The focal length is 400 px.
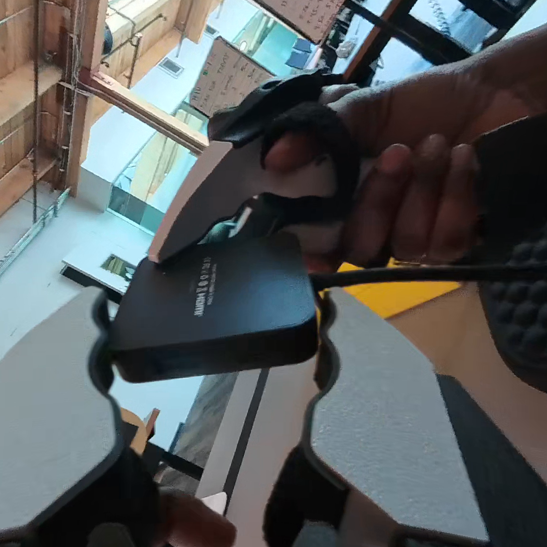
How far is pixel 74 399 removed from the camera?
75 mm

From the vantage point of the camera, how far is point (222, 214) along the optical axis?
15.8 cm

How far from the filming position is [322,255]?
188 mm

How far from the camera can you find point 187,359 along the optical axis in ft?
0.357

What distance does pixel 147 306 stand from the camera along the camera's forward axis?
0.123 m

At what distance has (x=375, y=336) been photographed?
0.104 metres

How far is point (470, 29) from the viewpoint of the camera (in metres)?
2.882

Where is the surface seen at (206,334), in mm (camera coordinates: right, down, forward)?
(-20, 18, 108)

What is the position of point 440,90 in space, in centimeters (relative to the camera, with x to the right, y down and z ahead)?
(6.7, -7.4, 19.4)

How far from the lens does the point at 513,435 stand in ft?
0.844

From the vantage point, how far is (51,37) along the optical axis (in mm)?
4388
